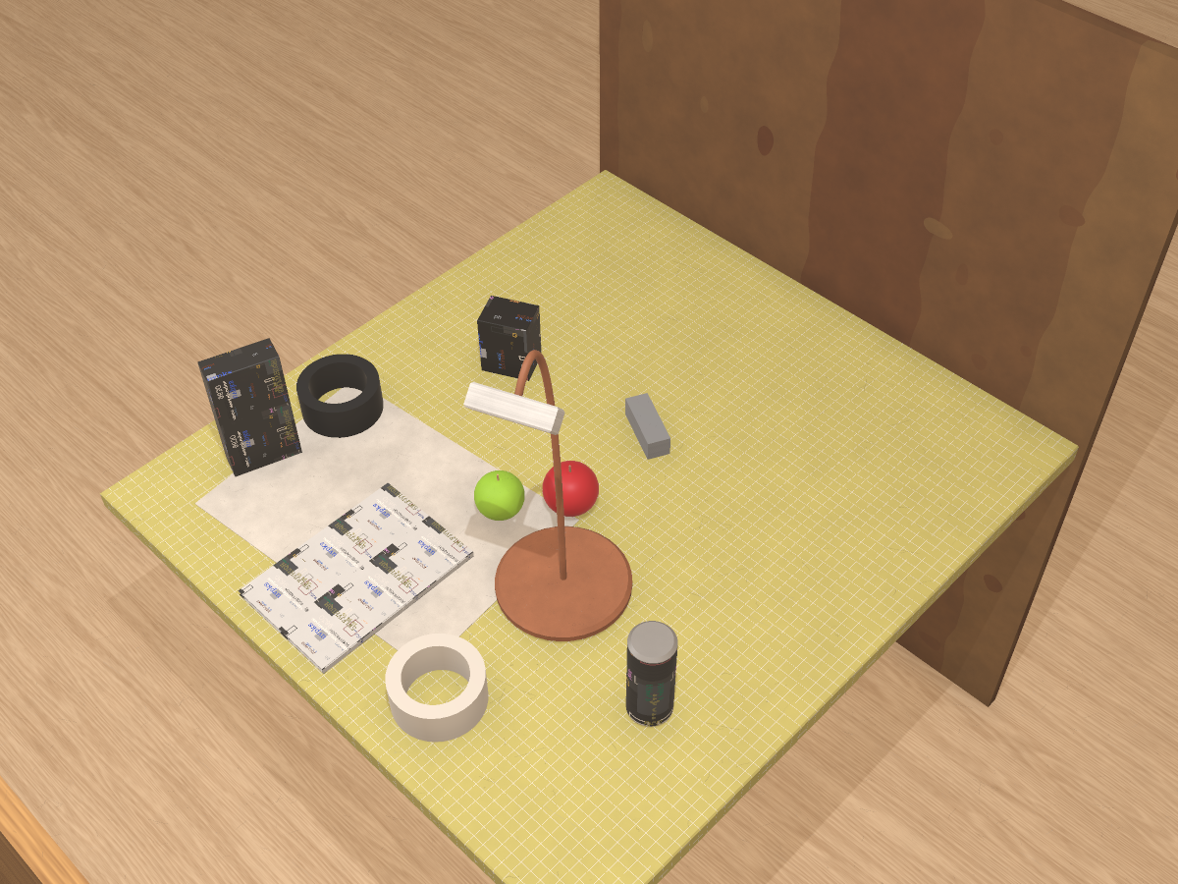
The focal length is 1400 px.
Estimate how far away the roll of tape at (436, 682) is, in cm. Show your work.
Real size: about 11.9 cm
Edges: (427, 634), (448, 739)
Apparent size = sqrt((448 - 427)^2 + (739 - 634)^2) = 107 px
Depth = focal length * real size / apparent size = 1400 * 11.9 / 107 = 155.7 cm
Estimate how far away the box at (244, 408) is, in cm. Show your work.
Real size: about 9.1 cm
Edges: (215, 418), (287, 396)
Apparent size = sqrt((287 - 215)^2 + (418 - 396)^2) = 75 px
Depth = focal length * real size / apparent size = 1400 * 9.1 / 75 = 169.9 cm
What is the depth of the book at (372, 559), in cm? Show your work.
Real size: about 23.1 cm
Edges: (280, 633), (428, 516)
Apparent size = sqrt((428 - 280)^2 + (633 - 516)^2) = 189 px
Depth = focal length * real size / apparent size = 1400 * 23.1 / 189 = 171.1 cm
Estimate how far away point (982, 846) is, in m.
2.120
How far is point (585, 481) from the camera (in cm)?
171.0
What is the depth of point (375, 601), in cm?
165.4
